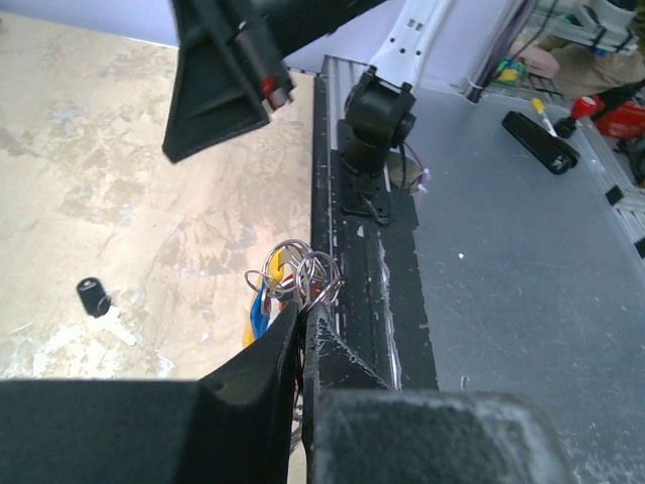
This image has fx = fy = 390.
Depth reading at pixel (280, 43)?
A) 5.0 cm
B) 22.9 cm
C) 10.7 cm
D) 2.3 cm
B
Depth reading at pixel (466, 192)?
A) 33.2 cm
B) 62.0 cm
B
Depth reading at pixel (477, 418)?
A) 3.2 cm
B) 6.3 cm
A
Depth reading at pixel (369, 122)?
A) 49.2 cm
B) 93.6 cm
A
